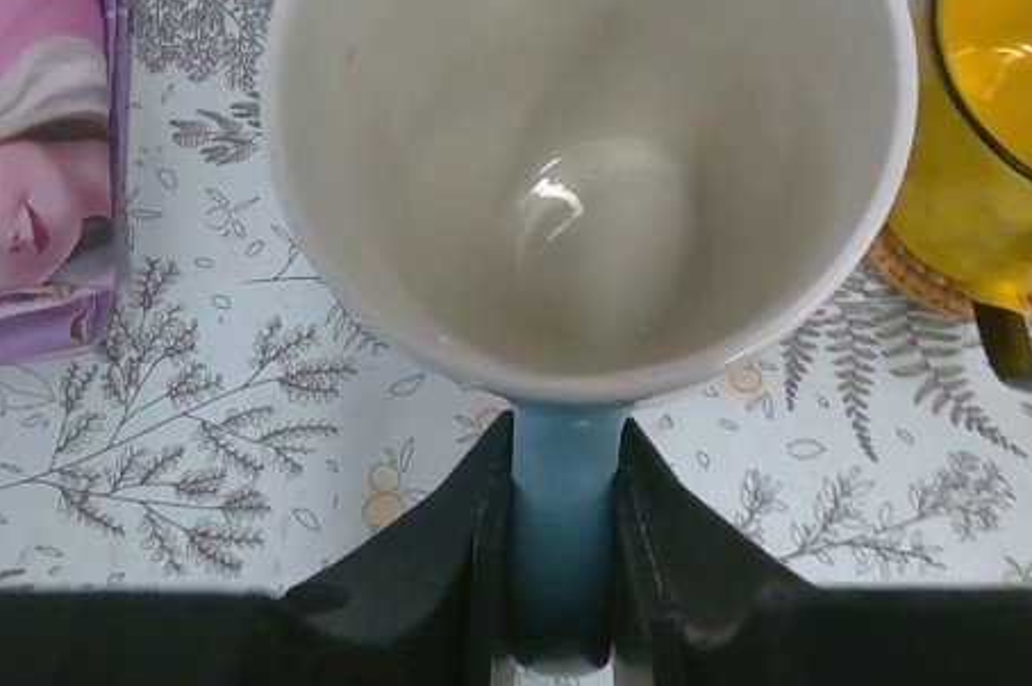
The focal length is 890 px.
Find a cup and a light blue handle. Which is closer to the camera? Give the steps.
Cup: at (592, 71), depth ≈ 15.5 cm
Light blue handle: at (567, 446), depth ≈ 11.4 cm
Comparison: 11.4 < 15.5
Answer: light blue handle
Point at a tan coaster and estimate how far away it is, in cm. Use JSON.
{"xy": [901, 269], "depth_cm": 26.4}
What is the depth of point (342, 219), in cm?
11.4
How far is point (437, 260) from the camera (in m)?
0.146
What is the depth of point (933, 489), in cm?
25.5
